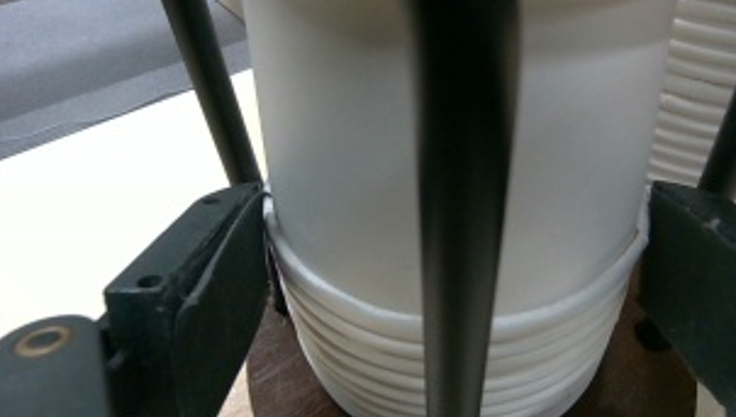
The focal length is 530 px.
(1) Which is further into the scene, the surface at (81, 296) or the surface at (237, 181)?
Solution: the surface at (81, 296)
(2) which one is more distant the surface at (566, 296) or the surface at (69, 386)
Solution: the surface at (566, 296)
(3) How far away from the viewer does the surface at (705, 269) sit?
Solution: 2.8 inches
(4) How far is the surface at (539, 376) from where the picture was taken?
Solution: 3.6 inches
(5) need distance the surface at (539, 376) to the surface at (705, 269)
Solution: 1.3 inches
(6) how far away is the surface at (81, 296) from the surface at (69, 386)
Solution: 4.8 inches
